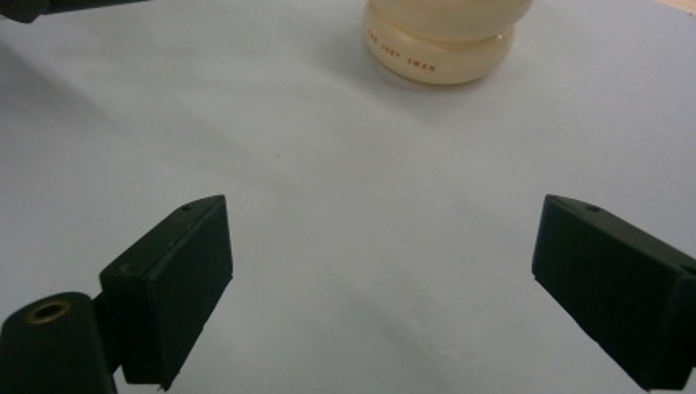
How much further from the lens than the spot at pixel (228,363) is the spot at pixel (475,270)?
2.5 cm
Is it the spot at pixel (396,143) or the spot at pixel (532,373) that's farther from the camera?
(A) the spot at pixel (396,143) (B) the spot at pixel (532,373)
A
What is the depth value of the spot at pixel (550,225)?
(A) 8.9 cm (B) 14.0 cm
A
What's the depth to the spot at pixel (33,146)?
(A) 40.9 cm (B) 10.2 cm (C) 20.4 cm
C
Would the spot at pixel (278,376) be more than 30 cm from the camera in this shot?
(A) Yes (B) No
B
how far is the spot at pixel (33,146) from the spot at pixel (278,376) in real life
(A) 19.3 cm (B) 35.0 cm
A
